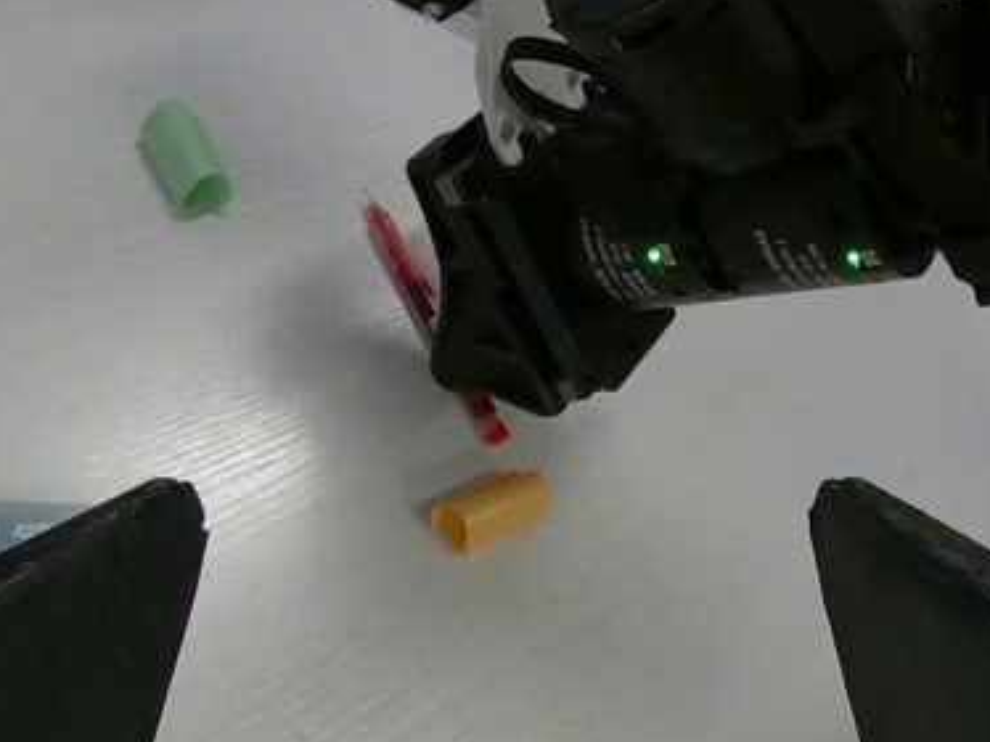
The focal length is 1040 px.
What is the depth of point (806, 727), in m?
0.41
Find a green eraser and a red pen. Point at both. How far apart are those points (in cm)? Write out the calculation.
Green eraser: pixel (181, 152), depth ≈ 39.7 cm
Red pen: pixel (393, 253), depth ≈ 43.2 cm
Offset across the image ≈ 8.4 cm
Depth offset = 43.2 − 39.7 = 3.5 cm
Distance = √(offset across the image² + depth offset²) = √(8.4² + 3.5²) = 9.1 cm
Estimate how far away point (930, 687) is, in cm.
10.8
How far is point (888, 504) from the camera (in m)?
0.13
